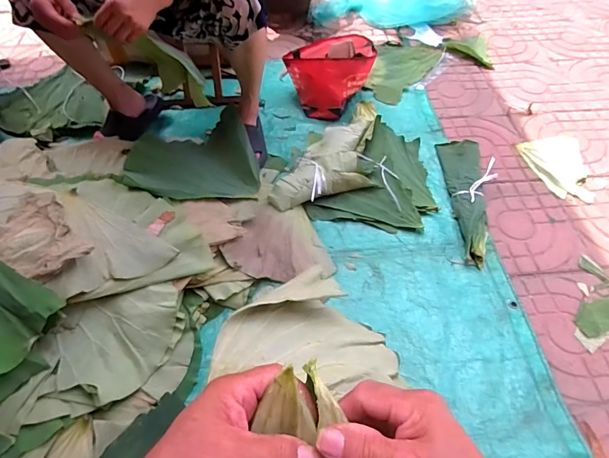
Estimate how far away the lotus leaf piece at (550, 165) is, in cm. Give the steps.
Edges: (515, 145), (593, 202)
Real span ≈ 28.9 cm
Span in pixels = √((593 - 515)² + (202 - 145)²) = 97 px
Focal length ≈ 400 px
Depth = focal length · real span / span in pixels = 400 · 28.9 / 97 = 119.2 cm
